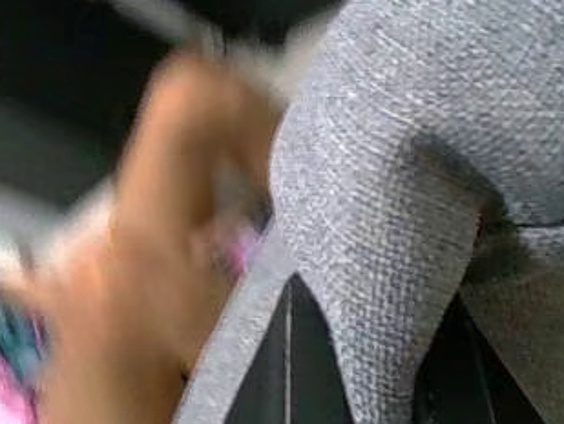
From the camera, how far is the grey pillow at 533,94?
approximately 2.8 inches
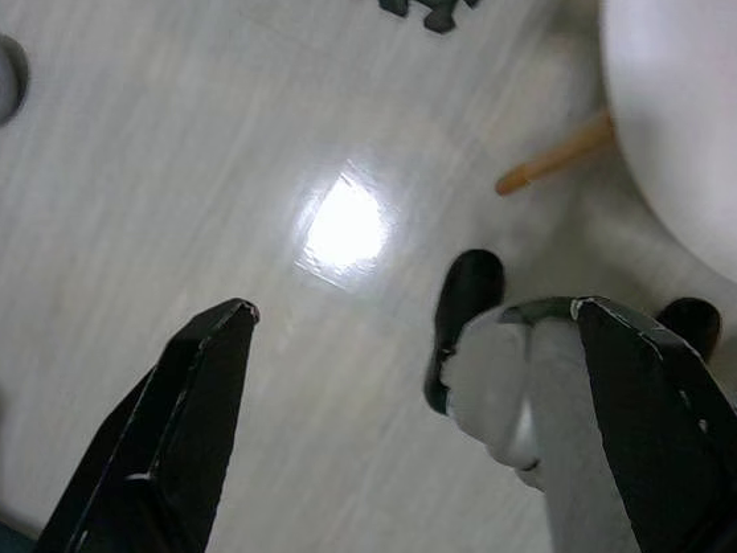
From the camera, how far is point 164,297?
approximately 25.8 inches
